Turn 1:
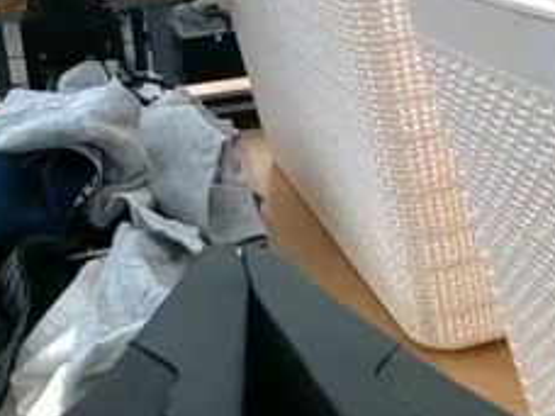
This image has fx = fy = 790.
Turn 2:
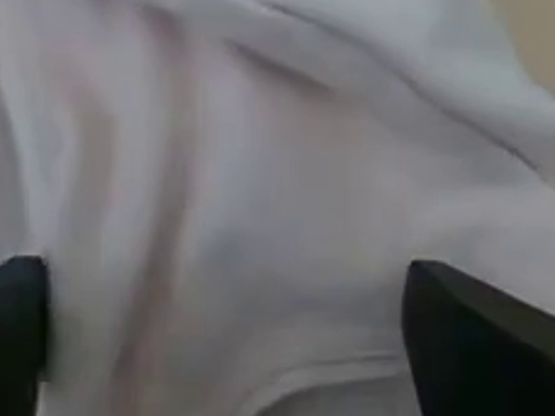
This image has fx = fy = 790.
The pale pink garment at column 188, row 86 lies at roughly 11.0 cm from the camera.
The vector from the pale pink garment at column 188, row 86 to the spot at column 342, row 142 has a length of 2.3 cm.
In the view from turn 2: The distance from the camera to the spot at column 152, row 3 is 10.6 cm.
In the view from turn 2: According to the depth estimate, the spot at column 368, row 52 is 10.7 cm from the camera.
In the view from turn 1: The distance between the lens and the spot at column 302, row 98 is 46.7 cm.
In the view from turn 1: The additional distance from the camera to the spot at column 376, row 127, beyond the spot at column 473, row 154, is 11.6 cm.
